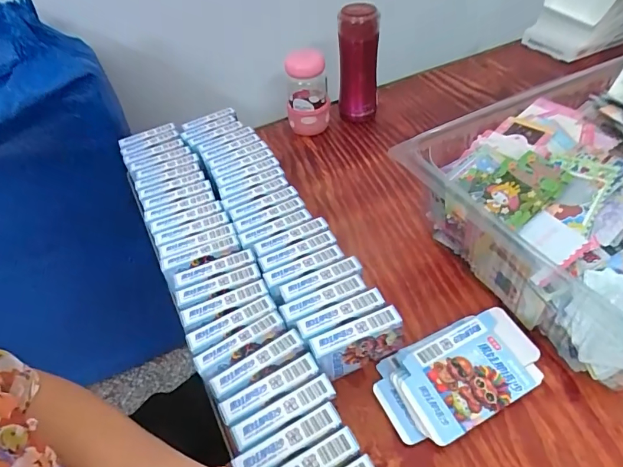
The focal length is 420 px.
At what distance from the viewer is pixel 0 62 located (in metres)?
0.681

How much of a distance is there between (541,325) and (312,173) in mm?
400

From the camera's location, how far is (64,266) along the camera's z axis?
2.786 feet

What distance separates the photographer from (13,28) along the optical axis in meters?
0.642

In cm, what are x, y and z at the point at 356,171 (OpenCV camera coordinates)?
(7.5, -10.3, 69.9)

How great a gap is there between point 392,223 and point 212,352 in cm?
30.5

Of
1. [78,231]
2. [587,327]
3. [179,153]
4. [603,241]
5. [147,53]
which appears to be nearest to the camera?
[587,327]

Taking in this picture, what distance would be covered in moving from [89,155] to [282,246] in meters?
0.479

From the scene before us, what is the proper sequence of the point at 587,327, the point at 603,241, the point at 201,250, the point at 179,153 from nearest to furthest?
the point at 587,327, the point at 603,241, the point at 201,250, the point at 179,153

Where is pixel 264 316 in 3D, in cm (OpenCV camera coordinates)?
(-4.7, 8.3, 42.2)

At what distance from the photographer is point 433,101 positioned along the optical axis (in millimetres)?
879

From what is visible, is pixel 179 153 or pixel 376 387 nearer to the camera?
pixel 376 387

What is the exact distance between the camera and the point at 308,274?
0.455 meters

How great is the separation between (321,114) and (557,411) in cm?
53.2

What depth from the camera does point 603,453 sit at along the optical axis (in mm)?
367

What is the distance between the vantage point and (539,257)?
379 millimetres

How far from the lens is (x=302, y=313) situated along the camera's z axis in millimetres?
420

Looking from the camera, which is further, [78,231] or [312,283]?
[78,231]

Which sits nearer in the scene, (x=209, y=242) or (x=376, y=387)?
(x=376, y=387)

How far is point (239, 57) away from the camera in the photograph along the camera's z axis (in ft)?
2.354

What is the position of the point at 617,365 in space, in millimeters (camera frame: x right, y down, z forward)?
(279, 121, 382)

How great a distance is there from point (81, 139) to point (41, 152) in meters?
0.080

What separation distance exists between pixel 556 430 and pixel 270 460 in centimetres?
26.2
